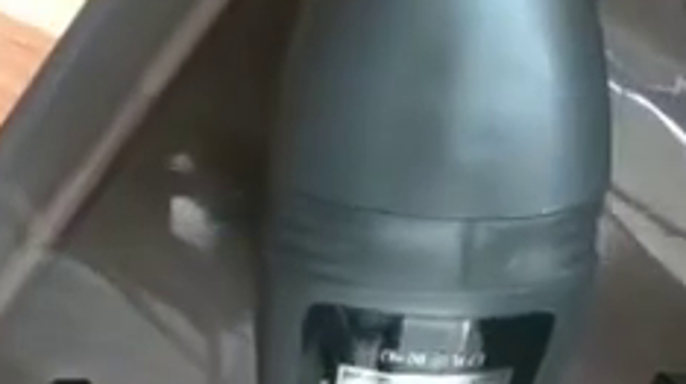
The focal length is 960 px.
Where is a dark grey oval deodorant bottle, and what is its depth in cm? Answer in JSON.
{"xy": [441, 127], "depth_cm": 11.1}
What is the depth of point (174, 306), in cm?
16.3
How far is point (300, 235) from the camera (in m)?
0.120
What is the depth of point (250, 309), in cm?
16.5
